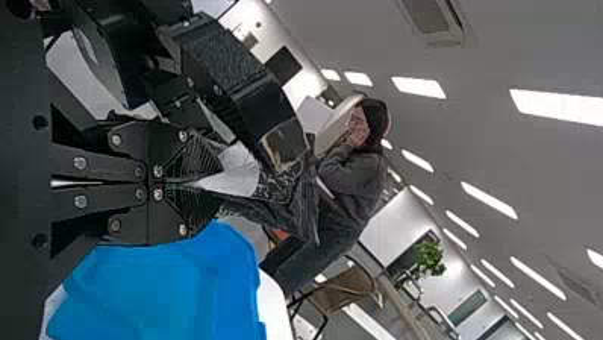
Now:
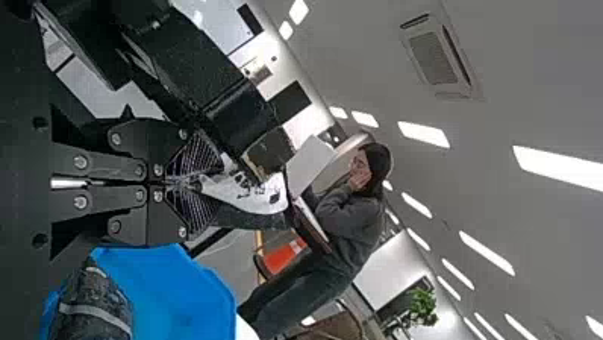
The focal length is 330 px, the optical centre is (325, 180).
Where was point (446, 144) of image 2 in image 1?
[442, 95]
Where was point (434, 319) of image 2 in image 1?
[441, 269]
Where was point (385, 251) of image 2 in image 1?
[390, 210]
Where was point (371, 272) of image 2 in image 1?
[379, 231]
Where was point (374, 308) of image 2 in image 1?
[384, 265]
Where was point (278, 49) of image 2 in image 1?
[261, 14]
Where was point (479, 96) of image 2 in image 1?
[473, 41]
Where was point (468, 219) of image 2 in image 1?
[468, 168]
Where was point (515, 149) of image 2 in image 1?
[513, 93]
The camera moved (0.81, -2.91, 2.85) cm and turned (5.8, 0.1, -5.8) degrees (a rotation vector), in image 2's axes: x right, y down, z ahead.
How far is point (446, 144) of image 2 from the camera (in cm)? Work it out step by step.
Match in image 1: (442, 95)
Lens distortion: small
Corrected for the turn = (442, 95) rotated by (-5.8, -0.1, 5.8) degrees = (445, 142)
Shift in y = 142 - 144 = -2 px, too small to triangulate
Depth by eye: about 397.5 cm
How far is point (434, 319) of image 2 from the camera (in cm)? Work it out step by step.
Match in image 1: (441, 269)
Lens distortion: small
Corrected for the turn = (441, 269) rotated by (-5.8, -0.1, 5.8) degrees = (433, 318)
Shift in x = 433 - 434 = -1 px, too small to triangulate
Depth by eye: about 725.3 cm
